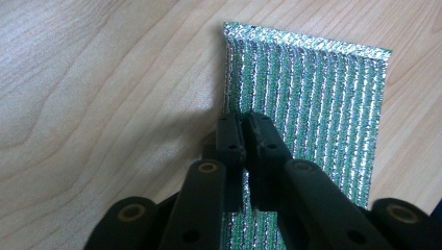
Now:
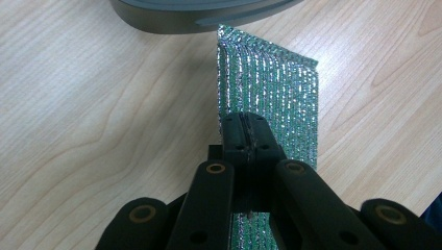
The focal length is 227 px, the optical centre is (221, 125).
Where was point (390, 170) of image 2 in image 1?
[397, 181]
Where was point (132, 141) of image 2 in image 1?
[84, 145]
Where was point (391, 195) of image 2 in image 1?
hidden
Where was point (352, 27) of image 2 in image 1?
[373, 13]
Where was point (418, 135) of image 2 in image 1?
[424, 143]
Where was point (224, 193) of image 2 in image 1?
on the gripper
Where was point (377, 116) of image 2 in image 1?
[390, 119]
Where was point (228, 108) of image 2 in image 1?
[237, 101]
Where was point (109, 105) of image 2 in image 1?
[45, 87]
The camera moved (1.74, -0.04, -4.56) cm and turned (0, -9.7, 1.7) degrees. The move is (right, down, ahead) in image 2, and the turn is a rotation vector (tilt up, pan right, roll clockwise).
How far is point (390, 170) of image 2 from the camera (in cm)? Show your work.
Same point in image 1: (397, 181)
Lens distortion: small
With the camera's turn undone = (397, 181) rotated by (0, 9.7, -1.7) degrees = (471, 184)
Parallax in x = 471 − 390 = 81 px
Pixels from centre = 471 − 221 = 250 px
Depth = (focal length × move right − pixels from centre × move ahead) / parallax = (227 × 1.74 − 250 × (-4.56)) / 81 = (394.98 − (-1140)) / 81 = 1534.98 / 81 = 19.0 cm
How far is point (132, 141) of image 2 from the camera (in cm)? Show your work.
Same point in image 1: (84, 145)
Lens distortion: small
With the camera's turn undone = (84, 145) rotated by (0, 9.7, -1.7) degrees = (133, 147)
Parallax in y = 147 − 141 = 6 px, too small to triangulate
Estimated depth ≈ 14.8 cm
